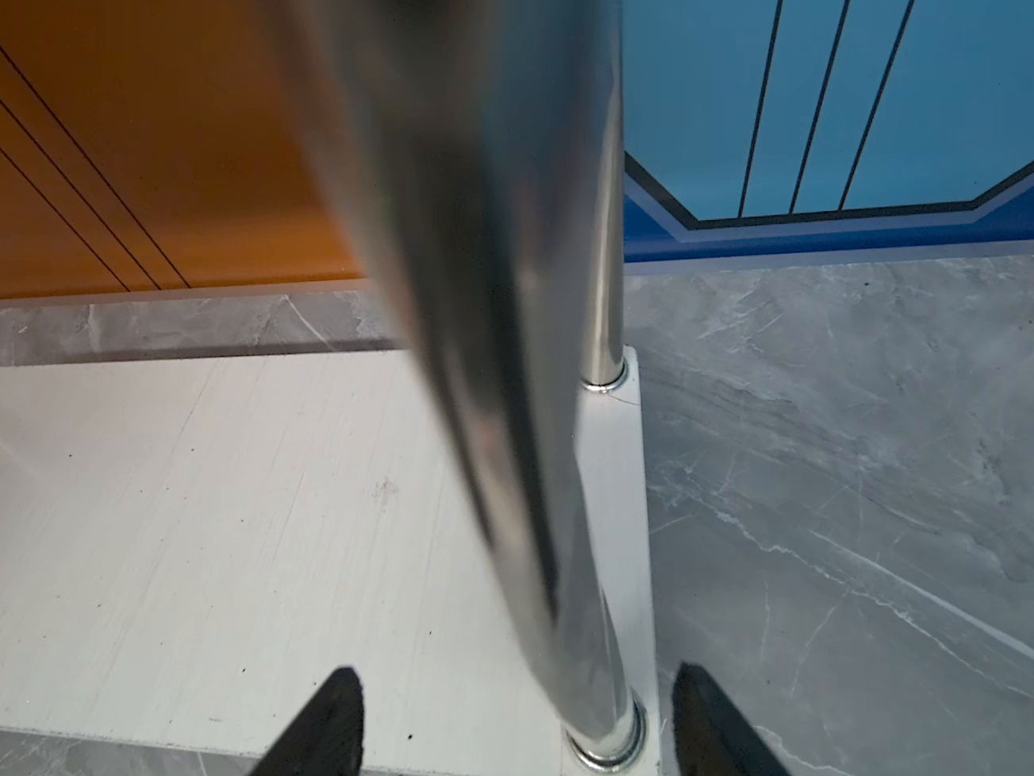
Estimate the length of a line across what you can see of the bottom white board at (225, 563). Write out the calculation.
Real size ≈ 20.3 cm
Endpoints: (206, 750), (247, 357)
Apparent size = sqrt((247 - 206)^2 + (750 - 357)^2) = 395 px
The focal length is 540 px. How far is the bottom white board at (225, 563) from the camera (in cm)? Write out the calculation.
Distance from the camera = focal length * real size / apparent size = 540 * 20.3 / 395 = 27.8 cm
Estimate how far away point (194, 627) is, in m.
0.249
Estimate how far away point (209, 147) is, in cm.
42.2
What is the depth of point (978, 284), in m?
0.367
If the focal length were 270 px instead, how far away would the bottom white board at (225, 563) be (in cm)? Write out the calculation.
Distance from the camera = focal length * real size / apparent size = 270 * 20.3 / 395 = 13.9 cm
